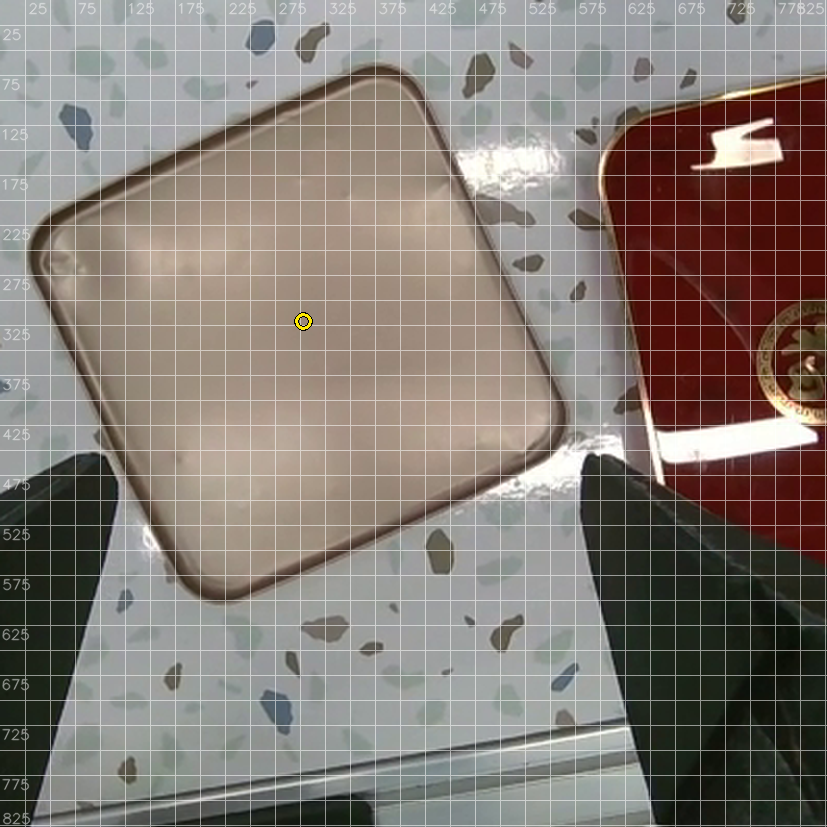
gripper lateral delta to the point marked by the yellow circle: Left 28 mm
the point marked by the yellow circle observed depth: 352 mm
